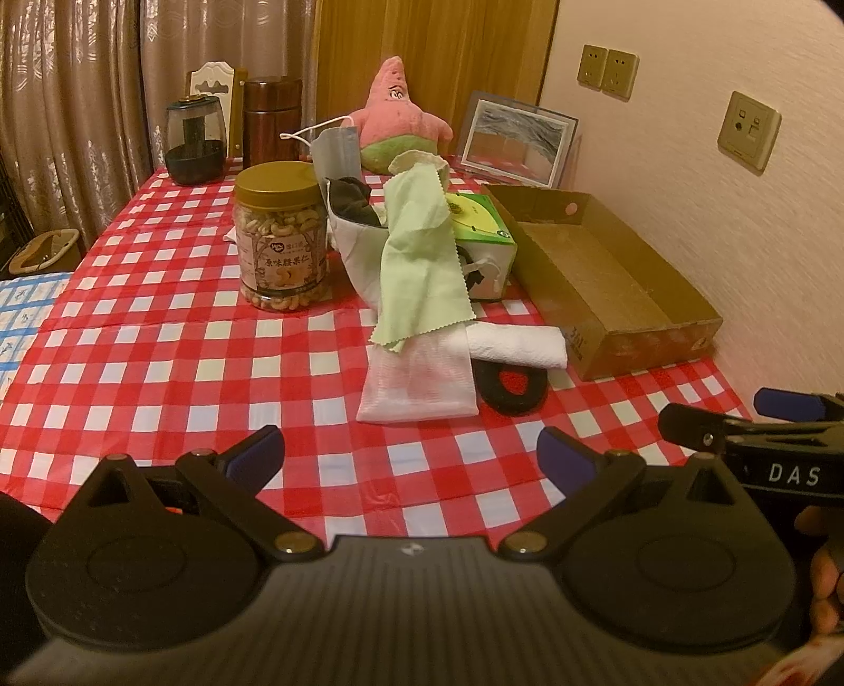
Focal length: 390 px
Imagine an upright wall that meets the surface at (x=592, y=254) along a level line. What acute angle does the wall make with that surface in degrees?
89
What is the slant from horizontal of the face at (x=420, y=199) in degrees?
49
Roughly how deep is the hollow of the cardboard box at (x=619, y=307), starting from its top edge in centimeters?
7
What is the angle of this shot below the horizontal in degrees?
44
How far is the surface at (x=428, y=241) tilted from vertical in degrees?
15
